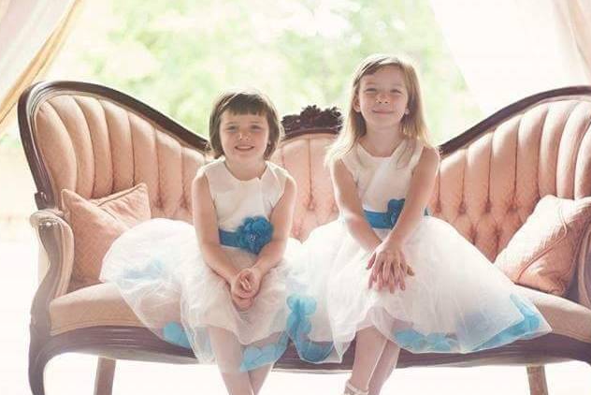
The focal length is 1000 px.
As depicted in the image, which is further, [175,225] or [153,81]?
[153,81]

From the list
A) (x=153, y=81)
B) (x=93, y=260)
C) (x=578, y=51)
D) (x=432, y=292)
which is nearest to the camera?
(x=432, y=292)

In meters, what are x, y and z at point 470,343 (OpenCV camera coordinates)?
(0.41, 0.34, 2.33)

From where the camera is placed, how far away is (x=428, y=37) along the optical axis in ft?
28.4

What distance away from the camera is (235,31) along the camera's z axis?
839cm

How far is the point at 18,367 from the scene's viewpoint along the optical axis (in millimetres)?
3977

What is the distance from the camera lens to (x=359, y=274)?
2.43 meters

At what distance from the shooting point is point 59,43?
12.6ft

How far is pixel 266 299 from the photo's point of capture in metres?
2.39

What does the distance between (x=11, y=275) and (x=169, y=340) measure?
16.6 ft

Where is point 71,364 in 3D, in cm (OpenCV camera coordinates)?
(-93, 70, 413)

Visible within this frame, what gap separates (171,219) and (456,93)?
592cm

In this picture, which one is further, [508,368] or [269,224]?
[508,368]

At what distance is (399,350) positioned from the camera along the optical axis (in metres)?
2.44

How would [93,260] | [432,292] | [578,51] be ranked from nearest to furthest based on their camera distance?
1. [432,292]
2. [93,260]
3. [578,51]

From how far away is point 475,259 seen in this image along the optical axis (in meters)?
2.50

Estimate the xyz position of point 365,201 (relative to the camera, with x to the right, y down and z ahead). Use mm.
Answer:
(184, 11, 2630)

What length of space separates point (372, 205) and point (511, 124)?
0.75 meters

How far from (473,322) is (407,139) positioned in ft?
1.88

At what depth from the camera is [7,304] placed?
638 cm

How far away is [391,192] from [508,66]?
1424 millimetres

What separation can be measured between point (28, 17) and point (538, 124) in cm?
189

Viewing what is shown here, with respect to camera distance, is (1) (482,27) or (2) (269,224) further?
(1) (482,27)
